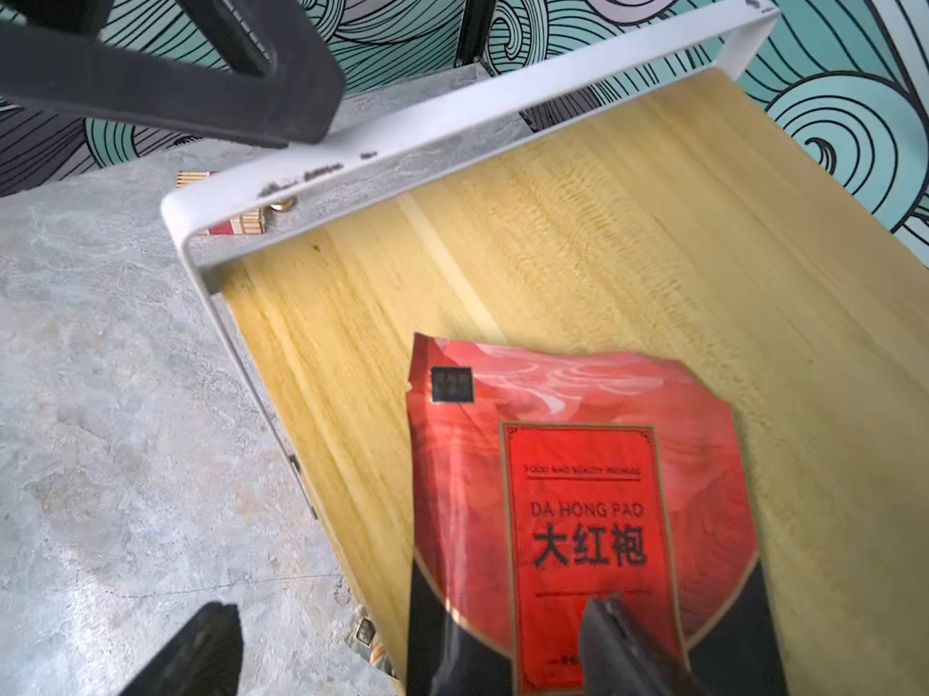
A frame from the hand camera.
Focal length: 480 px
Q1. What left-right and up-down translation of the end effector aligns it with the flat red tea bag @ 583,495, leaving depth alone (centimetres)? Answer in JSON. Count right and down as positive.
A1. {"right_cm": 3.6, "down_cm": -2.1}

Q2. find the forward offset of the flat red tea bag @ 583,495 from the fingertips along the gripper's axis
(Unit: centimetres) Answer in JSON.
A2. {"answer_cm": 1.2}

